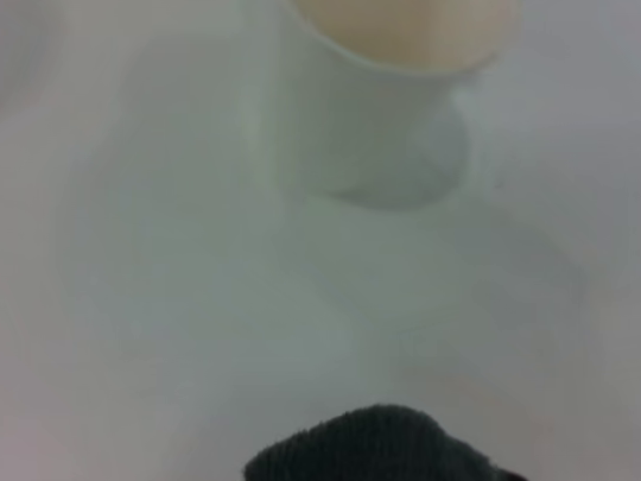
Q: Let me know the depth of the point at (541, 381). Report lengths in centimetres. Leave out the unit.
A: 26.2
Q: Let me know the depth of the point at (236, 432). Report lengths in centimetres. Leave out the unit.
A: 22.4
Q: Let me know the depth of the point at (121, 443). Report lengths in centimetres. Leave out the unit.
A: 21.4
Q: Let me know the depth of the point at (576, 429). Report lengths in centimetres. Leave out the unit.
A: 25.8
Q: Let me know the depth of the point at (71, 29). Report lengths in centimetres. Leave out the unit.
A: 26.9
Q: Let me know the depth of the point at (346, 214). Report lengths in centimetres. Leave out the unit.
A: 26.9
